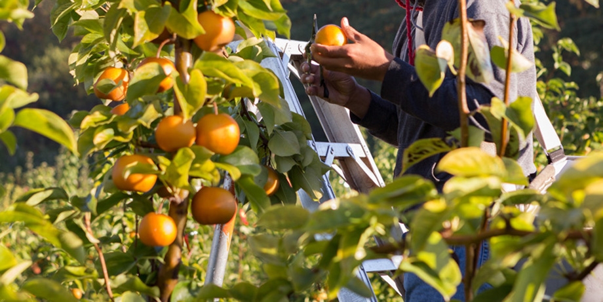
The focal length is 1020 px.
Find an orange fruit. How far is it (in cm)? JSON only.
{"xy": [133, 177], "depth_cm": 158.0}
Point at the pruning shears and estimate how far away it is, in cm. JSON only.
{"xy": [310, 56], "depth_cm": 241.7}
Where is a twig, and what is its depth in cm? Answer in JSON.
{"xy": [99, 254], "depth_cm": 159.2}
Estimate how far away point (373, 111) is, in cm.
270.7
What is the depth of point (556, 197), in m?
1.282
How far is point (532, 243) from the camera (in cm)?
126.7
